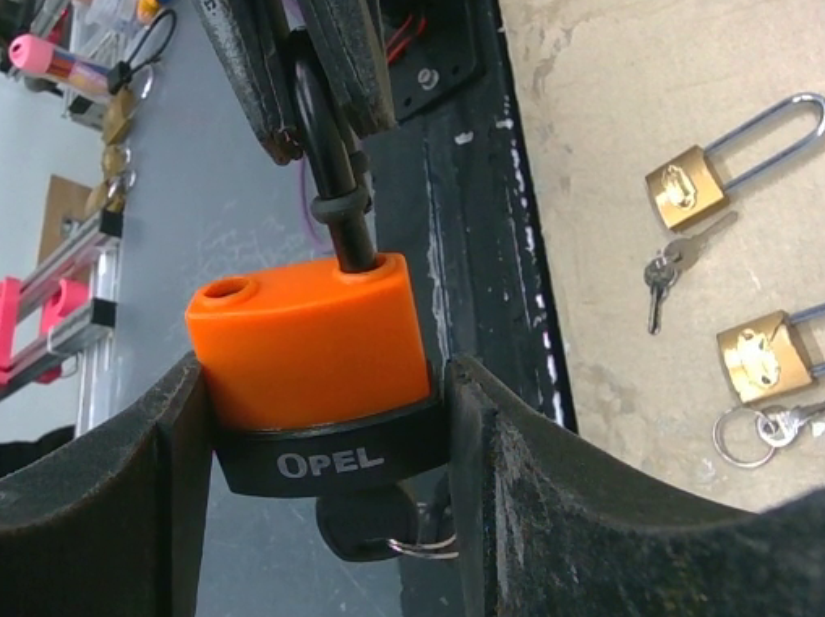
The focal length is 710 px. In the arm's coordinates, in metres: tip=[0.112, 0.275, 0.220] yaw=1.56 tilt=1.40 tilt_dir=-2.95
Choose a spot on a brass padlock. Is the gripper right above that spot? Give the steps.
Brass padlock: pixel (769, 365)
Where the gripper would land: (332, 363)
Error right in the image ≈ 0.022 m
Error up in the image ≈ 0.033 m
Image right, in the arm's axes = (cos(yaw), sin(yaw)) = (cos(1.56), sin(1.56)) = (0.011, 1.000)
Image up, in the arm's axes = (-sin(yaw), cos(yaw)) = (-1.000, 0.011)
Move = error right × image right + error up × image up = 0.022 × (0.011, 1.000) + 0.033 × (-1.000, 0.011) = (-0.033, 0.022) m
New position = tip + move = (0.112, 0.275) + (-0.033, 0.022) = (0.079, 0.297) m
Length of the move = √((-0.033)² + 0.022²) = 0.040 m
Lined up (within 0.02 m)? 0.040 ≥ 0.02, so no
